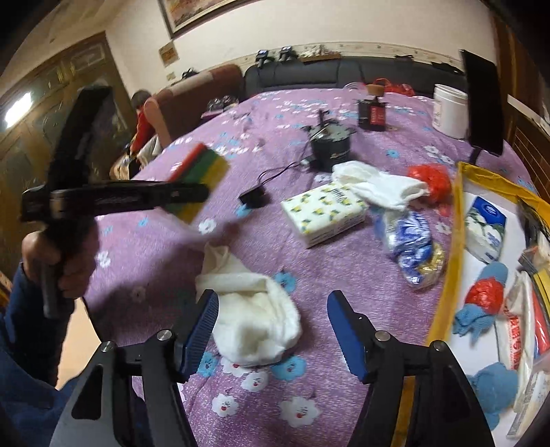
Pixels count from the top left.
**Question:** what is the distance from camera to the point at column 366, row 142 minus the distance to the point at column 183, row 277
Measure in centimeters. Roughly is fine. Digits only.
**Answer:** 10

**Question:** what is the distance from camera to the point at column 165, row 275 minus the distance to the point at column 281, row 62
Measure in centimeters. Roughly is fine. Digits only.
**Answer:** -104

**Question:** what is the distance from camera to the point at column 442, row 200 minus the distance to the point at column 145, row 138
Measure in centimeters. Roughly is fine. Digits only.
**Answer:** -125

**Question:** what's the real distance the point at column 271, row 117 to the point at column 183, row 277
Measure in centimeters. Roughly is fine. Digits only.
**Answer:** 45

